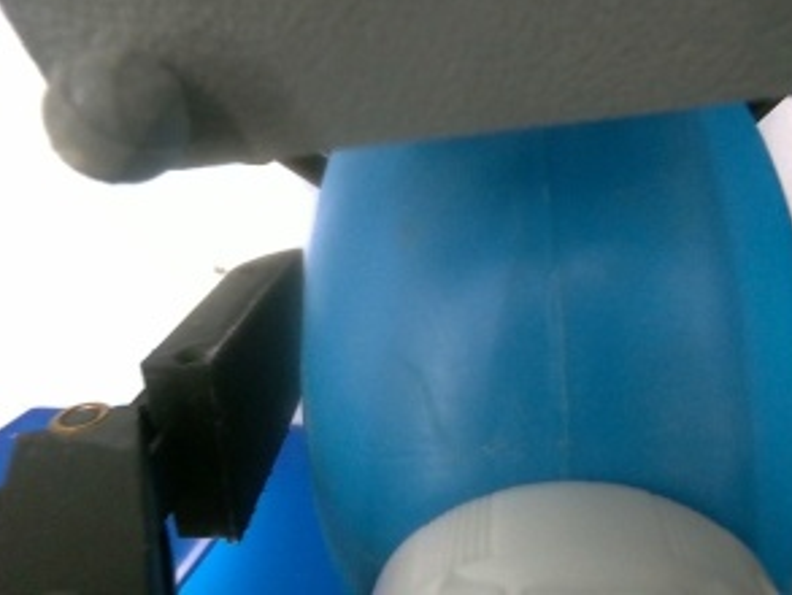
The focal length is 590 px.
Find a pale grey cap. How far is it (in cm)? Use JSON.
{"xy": [571, 555], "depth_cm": 5.0}
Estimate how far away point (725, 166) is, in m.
0.061
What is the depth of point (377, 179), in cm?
6.6
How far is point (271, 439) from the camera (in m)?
0.084
